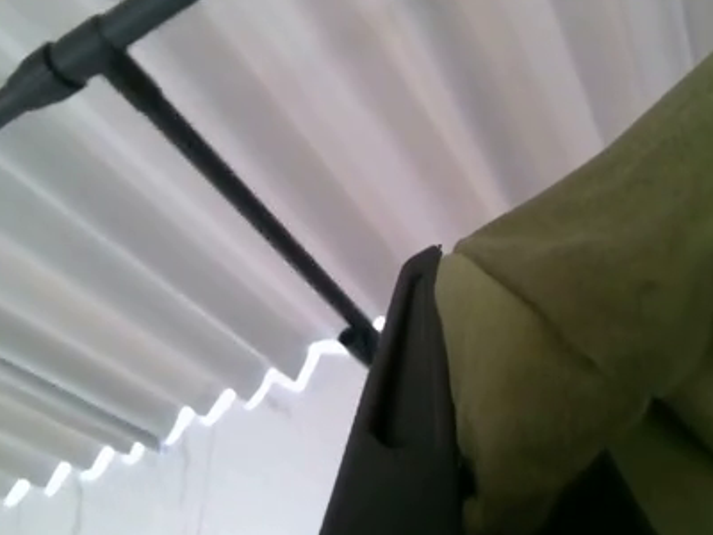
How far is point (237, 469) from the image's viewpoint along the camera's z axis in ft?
5.336

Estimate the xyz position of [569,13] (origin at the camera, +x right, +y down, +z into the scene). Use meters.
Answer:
(0.384, -0.457, 1.010)

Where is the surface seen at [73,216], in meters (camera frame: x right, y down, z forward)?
(-0.620, -0.112, 1.321)

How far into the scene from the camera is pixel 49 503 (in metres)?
1.961

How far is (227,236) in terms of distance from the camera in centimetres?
138.3

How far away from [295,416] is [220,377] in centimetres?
25.8

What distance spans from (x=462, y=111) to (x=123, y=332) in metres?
1.052

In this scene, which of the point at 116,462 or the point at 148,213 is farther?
the point at 116,462

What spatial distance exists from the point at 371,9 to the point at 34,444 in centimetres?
167.9

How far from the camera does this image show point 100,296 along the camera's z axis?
148.0cm

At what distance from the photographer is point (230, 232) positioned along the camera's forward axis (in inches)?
53.86

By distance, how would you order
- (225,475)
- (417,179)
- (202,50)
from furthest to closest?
1. (225,475)
2. (417,179)
3. (202,50)

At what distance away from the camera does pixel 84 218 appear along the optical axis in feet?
4.351

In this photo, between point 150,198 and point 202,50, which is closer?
point 202,50

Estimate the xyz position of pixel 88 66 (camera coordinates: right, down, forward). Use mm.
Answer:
(-187, -141, 422)

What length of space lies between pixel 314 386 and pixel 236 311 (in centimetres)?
31.8

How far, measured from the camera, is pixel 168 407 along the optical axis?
1.802 m

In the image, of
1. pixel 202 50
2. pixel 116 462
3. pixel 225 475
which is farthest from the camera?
pixel 116 462

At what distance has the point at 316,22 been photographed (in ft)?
3.355

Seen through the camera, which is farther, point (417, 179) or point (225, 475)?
point (225, 475)

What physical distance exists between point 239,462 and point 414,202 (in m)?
0.899

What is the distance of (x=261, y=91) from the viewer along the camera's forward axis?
1123 millimetres

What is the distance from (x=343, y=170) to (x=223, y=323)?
1.889 feet
